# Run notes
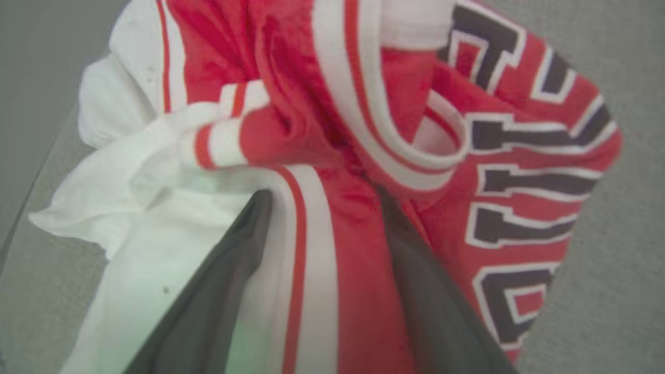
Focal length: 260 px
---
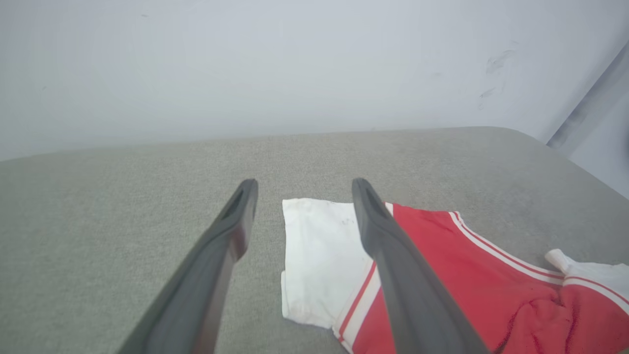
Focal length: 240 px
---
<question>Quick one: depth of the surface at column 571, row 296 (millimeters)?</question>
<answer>201 millimeters.</answer>
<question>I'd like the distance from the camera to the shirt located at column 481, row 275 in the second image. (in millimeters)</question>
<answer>235 millimeters.</answer>
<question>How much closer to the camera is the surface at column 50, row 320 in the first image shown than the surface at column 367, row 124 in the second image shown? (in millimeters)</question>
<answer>537 millimeters.</answer>
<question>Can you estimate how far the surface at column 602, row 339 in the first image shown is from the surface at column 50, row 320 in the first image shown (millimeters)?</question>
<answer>278 millimeters.</answer>
